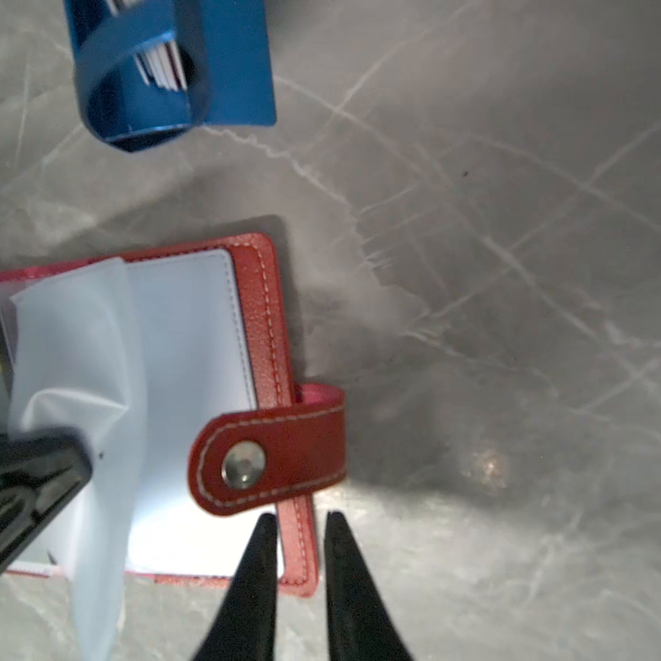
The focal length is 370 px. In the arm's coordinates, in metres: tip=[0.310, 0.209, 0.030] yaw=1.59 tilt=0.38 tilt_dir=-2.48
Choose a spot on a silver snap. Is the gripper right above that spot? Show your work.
Silver snap: pixel (246, 458)
Spot straight below the gripper: (304, 487)
Gap right in the picture ≈ -0.008 m
Gap up in the picture ≈ 0.025 m
Picture right, in the arm's axes = (cos(yaw), sin(yaw)) = (cos(1.59), sin(1.59)) = (-0.019, 1.000)
Picture up, in the arm's axes = (-sin(yaw), cos(yaw)) = (-1.000, -0.019)
Move = gap right × picture right + gap up × picture up = -0.008 × (-0.019, 1.000) + 0.025 × (-1.000, -0.019) = (-0.025, -0.008) m
Target = tip + move = (0.310, 0.209) + (-0.025, -0.008) = (0.285, 0.201) m
Length of the move = √((-0.025)² + (-0.008)²) = 0.026 m
Lined up (within 0.02 m)? 0.026 ≥ 0.02, so no
